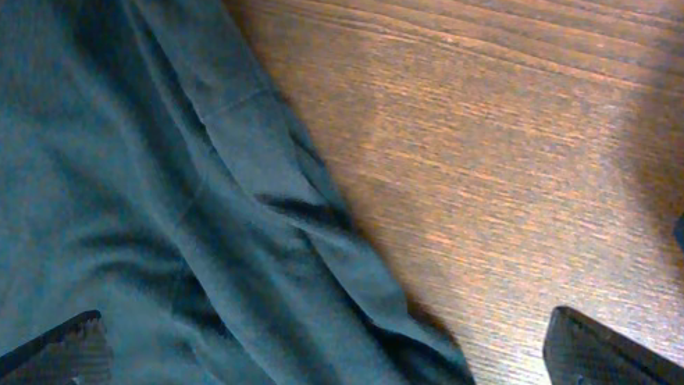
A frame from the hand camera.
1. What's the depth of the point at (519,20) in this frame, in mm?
171 millimetres
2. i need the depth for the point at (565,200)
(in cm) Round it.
18 centimetres
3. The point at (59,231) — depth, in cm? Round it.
19 centimetres
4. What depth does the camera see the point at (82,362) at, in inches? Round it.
3 inches
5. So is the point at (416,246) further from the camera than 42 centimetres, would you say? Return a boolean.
false
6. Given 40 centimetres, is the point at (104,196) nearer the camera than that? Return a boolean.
true
